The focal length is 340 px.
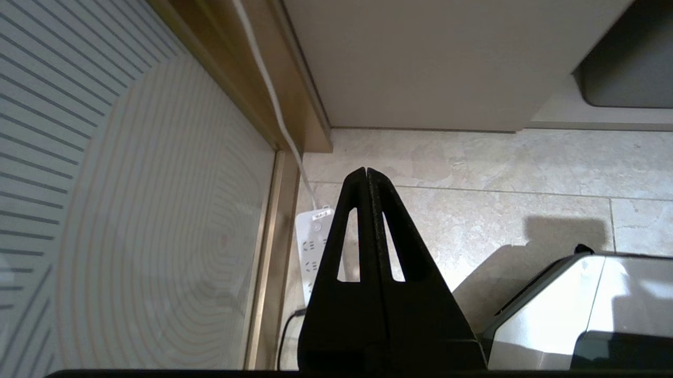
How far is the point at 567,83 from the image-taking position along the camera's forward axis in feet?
2.34

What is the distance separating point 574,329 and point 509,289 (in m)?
0.25

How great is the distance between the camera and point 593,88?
663mm

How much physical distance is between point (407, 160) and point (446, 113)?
132 mm

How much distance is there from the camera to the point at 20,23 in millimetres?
224

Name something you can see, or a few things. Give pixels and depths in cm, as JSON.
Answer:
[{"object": "tiled floor", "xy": [472, 167], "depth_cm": 73.2}, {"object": "white power strip", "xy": [315, 235], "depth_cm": 74.0}]

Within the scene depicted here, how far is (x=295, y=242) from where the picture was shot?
756 mm

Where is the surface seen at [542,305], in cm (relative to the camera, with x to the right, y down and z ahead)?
(25.9, 14.0, 42.4)

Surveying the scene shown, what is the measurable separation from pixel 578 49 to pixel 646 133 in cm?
39.0

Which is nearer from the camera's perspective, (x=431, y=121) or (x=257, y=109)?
(x=257, y=109)

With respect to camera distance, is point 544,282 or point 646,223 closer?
point 544,282

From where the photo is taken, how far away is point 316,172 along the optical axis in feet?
2.58

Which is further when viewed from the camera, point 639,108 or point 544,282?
point 639,108

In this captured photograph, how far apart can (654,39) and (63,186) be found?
0.76 meters

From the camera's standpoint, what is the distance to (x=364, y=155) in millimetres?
778

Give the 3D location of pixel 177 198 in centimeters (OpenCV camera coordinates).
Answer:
(-18.3, 0.7, 39.9)

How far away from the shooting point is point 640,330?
40.0 cm

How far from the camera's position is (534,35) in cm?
45.4
